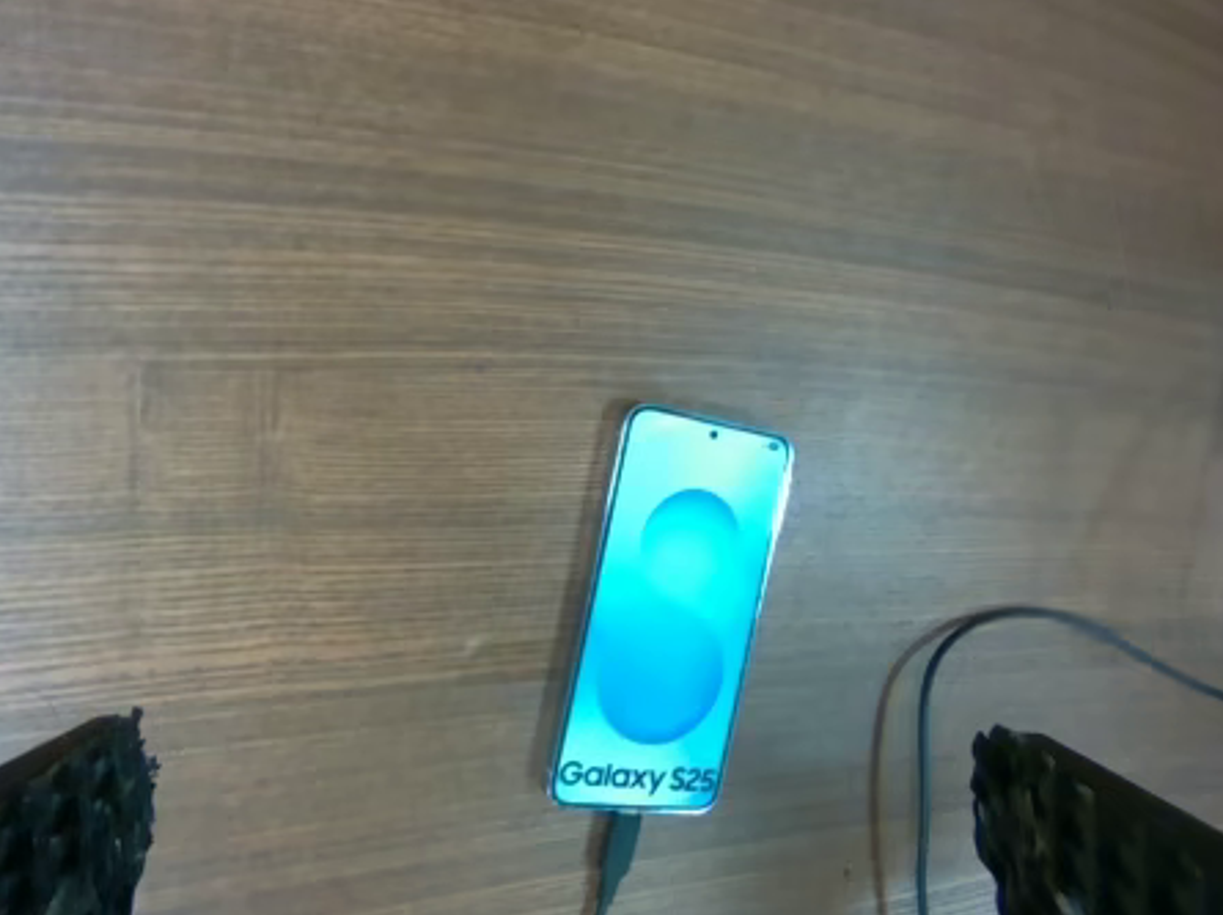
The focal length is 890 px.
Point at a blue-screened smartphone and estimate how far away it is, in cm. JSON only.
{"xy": [699, 484], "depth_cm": 32.4}
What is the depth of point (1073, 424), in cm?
40.7
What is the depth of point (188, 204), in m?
0.26
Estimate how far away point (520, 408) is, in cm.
30.5
